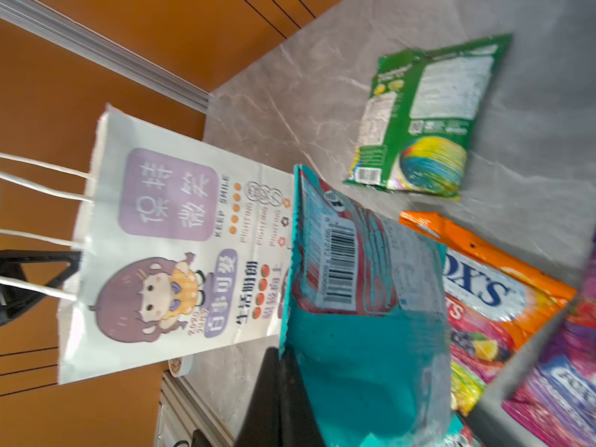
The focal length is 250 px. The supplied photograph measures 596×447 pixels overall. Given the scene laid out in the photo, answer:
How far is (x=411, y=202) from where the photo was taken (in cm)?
29.5

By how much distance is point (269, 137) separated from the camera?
1.598 ft

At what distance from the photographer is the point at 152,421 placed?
663 millimetres

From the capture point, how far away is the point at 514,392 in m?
0.216

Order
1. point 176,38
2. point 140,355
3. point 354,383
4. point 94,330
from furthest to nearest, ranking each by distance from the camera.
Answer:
1. point 176,38
2. point 140,355
3. point 94,330
4. point 354,383

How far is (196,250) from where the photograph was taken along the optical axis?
24.3 centimetres

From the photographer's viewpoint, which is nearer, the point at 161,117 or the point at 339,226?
the point at 339,226

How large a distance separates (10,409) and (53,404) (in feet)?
0.217

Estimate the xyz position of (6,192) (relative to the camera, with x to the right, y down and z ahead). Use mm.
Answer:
(-569, -57, 442)

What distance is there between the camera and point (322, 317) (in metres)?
0.099

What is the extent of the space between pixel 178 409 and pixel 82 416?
210mm

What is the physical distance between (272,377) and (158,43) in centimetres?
68.1

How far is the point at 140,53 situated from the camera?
0.560 metres

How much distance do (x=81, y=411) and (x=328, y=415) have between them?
0.763m

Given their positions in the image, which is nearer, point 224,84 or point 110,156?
point 110,156

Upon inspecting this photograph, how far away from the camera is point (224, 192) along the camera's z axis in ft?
0.847

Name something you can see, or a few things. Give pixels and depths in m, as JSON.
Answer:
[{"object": "teal packet", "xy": [363, 309], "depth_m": 0.112}, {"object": "white paper bag", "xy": [169, 251], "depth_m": 0.226}]

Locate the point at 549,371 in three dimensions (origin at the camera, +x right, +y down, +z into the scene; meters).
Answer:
(0.178, 0.099, 0.197)
